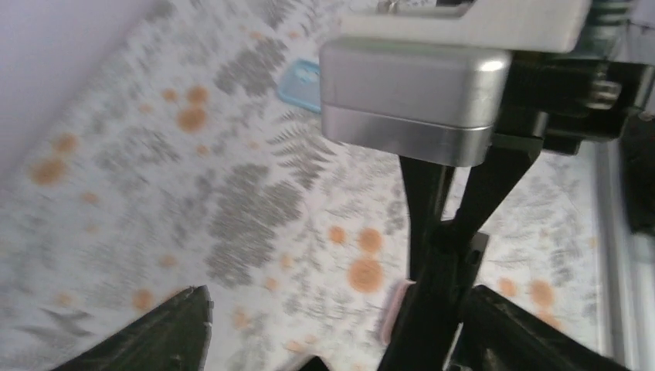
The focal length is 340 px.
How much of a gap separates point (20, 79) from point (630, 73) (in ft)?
1.771

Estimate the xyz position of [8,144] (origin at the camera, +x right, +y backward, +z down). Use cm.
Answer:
(-37.9, -39.1, -4.7)

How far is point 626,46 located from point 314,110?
54.6 centimetres

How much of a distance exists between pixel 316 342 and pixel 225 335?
9.3cm

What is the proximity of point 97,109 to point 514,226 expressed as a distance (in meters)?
0.567

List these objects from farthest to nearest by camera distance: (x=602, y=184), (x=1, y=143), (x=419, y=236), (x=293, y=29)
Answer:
1. (x=293, y=29)
2. (x=602, y=184)
3. (x=1, y=143)
4. (x=419, y=236)

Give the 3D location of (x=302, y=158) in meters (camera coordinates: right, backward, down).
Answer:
(-0.034, -0.435, -0.033)

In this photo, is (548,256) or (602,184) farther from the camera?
(602,184)

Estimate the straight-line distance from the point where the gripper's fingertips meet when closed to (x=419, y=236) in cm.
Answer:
6.7

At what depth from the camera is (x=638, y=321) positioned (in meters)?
0.369

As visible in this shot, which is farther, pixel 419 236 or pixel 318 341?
pixel 318 341

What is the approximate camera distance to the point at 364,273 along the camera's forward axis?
376mm

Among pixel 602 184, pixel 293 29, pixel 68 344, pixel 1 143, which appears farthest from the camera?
pixel 293 29

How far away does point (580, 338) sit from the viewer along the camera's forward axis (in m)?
0.360

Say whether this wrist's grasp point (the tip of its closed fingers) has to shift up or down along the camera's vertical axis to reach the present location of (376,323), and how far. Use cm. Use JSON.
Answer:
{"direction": "down", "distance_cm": 11.3}

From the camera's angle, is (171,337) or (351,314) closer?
(171,337)

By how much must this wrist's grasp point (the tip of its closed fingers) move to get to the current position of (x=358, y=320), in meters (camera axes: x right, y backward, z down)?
(0.030, -0.260, 0.110)

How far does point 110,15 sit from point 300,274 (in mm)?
453

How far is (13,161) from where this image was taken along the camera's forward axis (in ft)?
1.323

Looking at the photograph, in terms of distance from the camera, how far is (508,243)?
1.317 ft

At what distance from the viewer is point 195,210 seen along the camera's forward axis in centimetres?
39.7

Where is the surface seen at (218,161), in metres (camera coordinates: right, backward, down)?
(-0.140, -0.426, -0.029)

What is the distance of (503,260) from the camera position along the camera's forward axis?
0.392m

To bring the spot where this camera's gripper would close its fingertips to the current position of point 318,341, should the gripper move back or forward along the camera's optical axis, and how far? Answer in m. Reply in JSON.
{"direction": "forward", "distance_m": 0.249}

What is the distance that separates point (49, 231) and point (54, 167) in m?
0.085

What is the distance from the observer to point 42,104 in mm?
415

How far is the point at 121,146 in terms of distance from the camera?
16.85 inches
